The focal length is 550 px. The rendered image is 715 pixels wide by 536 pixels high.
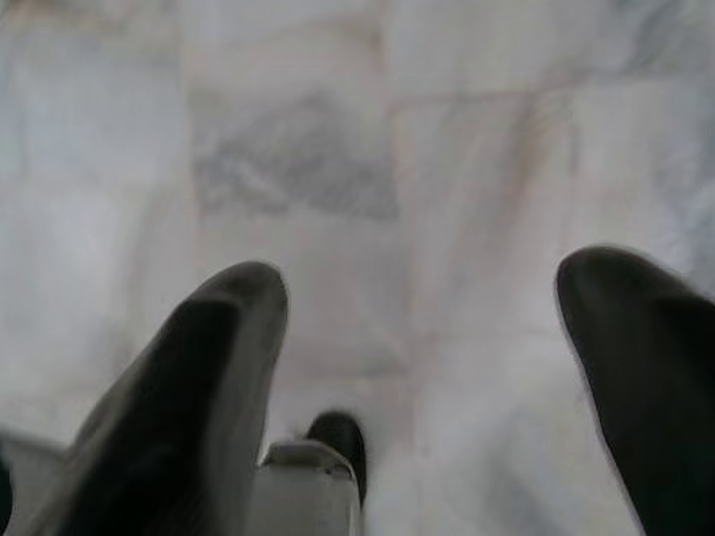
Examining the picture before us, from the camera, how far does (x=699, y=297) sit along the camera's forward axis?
79 mm

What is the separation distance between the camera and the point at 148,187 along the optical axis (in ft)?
2.282

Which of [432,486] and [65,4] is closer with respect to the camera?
[432,486]

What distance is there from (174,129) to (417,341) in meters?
0.404

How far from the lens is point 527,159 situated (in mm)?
641

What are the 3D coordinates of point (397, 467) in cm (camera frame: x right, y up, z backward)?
(4.6, -22.9, -62.3)

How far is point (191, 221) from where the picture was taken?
0.682 meters

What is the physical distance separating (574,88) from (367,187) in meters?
0.265

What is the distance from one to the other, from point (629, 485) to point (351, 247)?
573 millimetres

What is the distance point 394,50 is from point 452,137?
12.8 centimetres

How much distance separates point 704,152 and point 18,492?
717 mm

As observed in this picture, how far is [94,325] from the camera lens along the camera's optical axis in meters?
0.690

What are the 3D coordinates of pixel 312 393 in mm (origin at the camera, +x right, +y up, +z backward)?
(-53, -148, -643)

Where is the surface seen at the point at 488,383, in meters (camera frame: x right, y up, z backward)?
(0.149, -0.132, -0.622)

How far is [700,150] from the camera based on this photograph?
2.046 feet

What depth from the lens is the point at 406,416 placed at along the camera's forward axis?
62.7 cm

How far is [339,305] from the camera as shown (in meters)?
0.649

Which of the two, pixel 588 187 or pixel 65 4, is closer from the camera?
pixel 588 187

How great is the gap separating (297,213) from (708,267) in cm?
47.3

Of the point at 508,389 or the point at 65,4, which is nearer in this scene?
the point at 508,389

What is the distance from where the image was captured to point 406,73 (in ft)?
2.177
